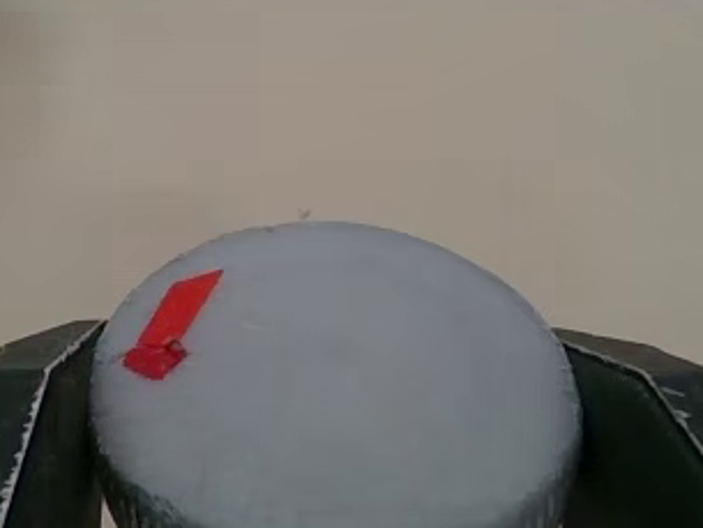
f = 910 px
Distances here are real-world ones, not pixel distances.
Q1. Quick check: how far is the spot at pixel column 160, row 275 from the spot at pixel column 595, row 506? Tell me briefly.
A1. roughly 4.9 cm

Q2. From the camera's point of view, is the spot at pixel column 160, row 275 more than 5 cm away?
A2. Yes.

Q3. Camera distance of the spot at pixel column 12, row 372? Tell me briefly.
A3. Its depth is about 7.6 cm.

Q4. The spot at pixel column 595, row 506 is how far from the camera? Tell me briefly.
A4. Around 8.5 cm.

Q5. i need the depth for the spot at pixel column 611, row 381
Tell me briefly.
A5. It's 8.4 cm away.

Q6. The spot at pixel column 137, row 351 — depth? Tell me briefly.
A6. Roughly 8.7 cm from the viewpoint.

